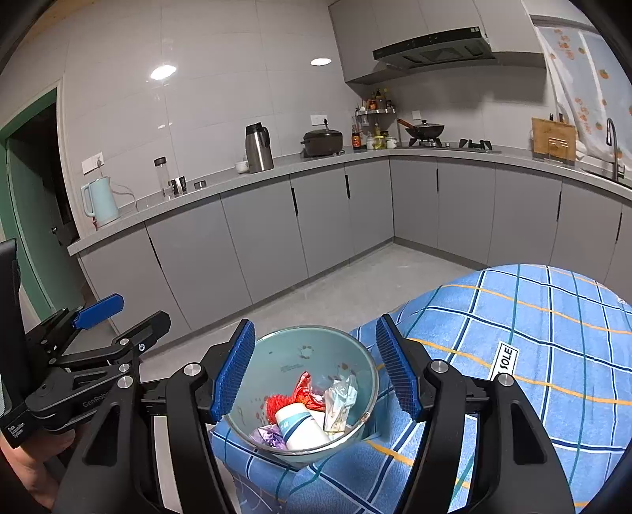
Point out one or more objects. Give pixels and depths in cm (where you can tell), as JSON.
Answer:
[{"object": "blue checked cloth", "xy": [533, 336]}, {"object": "pale green bowl", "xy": [316, 348], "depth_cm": 40.0}, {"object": "purple wrapper", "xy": [268, 437], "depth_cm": 31.6}, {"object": "crumpled clear wrapper", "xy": [339, 399]}]

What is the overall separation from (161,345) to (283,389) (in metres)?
1.080

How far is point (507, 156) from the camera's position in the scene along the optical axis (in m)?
0.909

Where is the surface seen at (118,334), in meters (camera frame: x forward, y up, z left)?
(0.916, -0.388, 1.010)

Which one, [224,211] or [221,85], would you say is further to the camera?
[221,85]

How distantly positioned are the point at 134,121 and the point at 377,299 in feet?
6.276

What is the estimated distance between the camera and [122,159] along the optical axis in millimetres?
1103

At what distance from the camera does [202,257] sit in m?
1.104

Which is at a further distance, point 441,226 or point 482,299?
point 441,226

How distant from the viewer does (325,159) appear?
1.317 metres

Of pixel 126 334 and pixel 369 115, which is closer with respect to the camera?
pixel 126 334

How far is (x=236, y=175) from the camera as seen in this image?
1317mm

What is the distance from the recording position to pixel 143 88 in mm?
1005

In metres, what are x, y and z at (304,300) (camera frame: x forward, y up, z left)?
(1.458, -0.249, 0.057)

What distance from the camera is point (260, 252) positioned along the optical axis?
1285mm

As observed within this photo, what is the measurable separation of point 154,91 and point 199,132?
482 mm

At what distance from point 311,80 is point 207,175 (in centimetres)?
118.1

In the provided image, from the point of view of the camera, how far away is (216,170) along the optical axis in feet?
4.969
